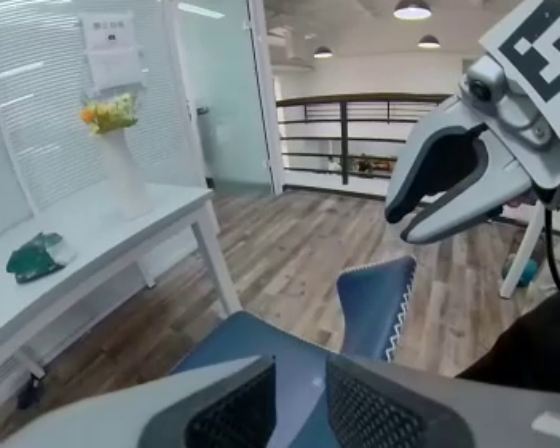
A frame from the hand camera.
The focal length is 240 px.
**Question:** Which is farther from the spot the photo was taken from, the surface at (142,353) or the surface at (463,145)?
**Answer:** the surface at (142,353)

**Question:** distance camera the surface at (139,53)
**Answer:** 1248 millimeters

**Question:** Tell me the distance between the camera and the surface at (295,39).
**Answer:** 2965 millimeters

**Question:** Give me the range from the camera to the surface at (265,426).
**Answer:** 79 millimeters

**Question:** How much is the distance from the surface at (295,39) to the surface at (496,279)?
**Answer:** 3668 millimeters

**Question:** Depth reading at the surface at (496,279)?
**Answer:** 1088 millimeters

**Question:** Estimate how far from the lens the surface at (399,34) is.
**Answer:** 2313 millimeters

